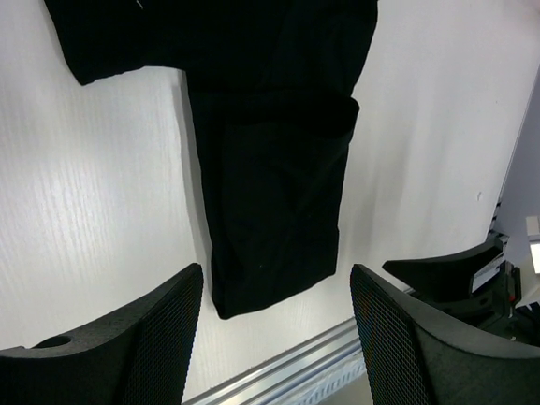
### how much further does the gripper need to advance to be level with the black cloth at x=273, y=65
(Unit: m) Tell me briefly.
Around 0.187 metres to go.

